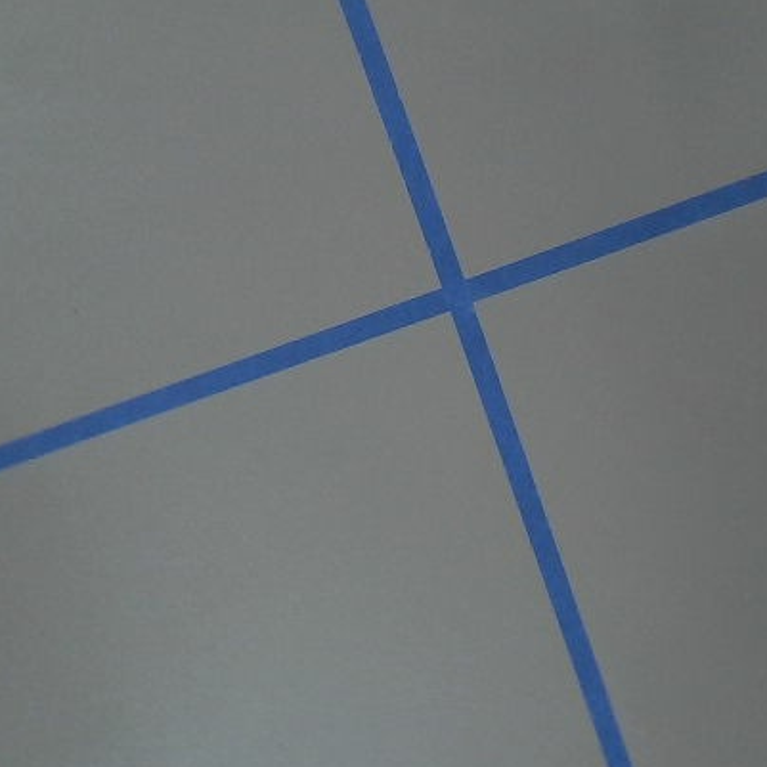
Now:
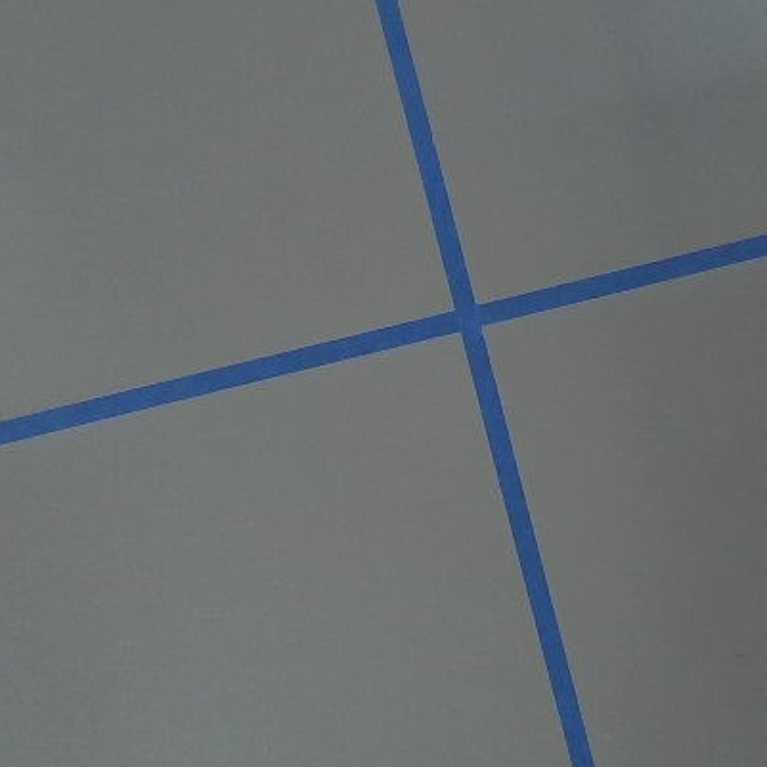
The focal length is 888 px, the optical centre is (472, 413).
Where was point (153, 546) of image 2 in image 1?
[149, 567]
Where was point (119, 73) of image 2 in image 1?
[45, 58]
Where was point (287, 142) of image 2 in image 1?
[237, 115]
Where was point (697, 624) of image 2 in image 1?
[736, 609]
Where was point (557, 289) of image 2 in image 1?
[555, 253]
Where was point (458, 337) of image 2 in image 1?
[447, 317]
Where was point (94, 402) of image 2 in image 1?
[69, 424]
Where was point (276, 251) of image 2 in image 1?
[238, 241]
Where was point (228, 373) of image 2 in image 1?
[203, 381]
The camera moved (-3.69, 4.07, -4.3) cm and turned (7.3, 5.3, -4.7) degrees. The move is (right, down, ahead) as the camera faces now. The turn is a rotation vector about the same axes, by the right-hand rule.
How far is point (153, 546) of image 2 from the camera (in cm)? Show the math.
Same point in image 1: (149, 567)
Lens distortion: small
Without the rotation = (149, 567) rotated by (-7.3, -5.3, 4.7) degrees = (24, 663)
Disparity in x = 24 − 153 = -129 px
Pixels from centre = 24 − 472 = -448 px
Depth = (focal length × move right − pixels from centre × move ahead) ÷ disparity = (888 × (-3.69) − (-448) × (-4.3)) ÷ (-129) = (-3276.72 − 1926.4) ÷ (-129) = -5203.12 ÷ (-129) = 40.3 cm
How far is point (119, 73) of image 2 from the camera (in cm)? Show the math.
Same point in image 1: (45, 58)
Lens distortion: small
Without the rotation = (45, 58) rotated by (-7.3, -5.3, 4.7) degrees = (-12, 133)
Disparity in x = -12 − 119 = -131 px
Pixels from centre = -12 − 472 = -484 px
Depth = (focal length × move right − pixels from centre × move ahead) ÷ disparity = (888 × (-3.69) − (-484) × (-4.3)) ÷ (-131) = (-3276.72 − 2081.2) ÷ (-131) = -5357.92 ÷ (-131) = 40.9 cm
